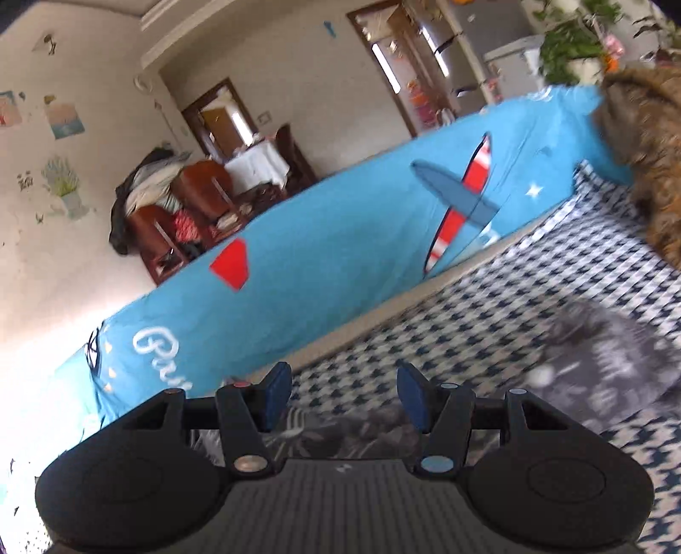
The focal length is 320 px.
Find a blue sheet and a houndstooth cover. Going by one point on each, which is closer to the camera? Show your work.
Blue sheet: at (351, 243), depth ~ 39.0 cm
Houndstooth cover: at (479, 333), depth ~ 28.9 cm
Comparison: 28.9 < 39.0
Closer: houndstooth cover
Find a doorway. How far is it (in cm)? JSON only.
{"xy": [218, 118], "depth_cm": 354.0}
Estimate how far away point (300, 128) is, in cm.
358.1
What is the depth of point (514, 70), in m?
1.17
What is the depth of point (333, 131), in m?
3.57
